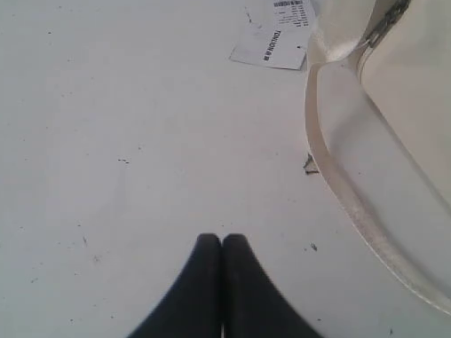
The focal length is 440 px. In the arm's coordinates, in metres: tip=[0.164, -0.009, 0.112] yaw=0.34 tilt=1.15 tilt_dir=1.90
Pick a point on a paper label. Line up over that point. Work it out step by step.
Paper label: at (274, 36)
Going straight down, the gripper lands: below the image
Gap right in the image ~ 0.057 m
Gap up in the image ~ 0.311 m
Image right, in the arm's axes = (cos(yaw), sin(yaw)) = (cos(0.34), sin(0.34)) = (0.943, 0.333)
Image up, in the arm's axes = (-sin(yaw), cos(yaw)) = (-0.333, 0.943)
Move = gap right * image right + gap up * image up = 0.057 * (0.943, 0.333) + 0.311 * (-0.333, 0.943) = (-0.050, 0.312) m
New position = tip + move = (0.164, -0.009) + (-0.050, 0.312) = (0.114, 0.303) m
Distance to move = sqrt((-0.050)**2 + 0.312**2) = 0.316 m
Already lined up (within 0.02 m)? 0.316 >= 0.02, so no
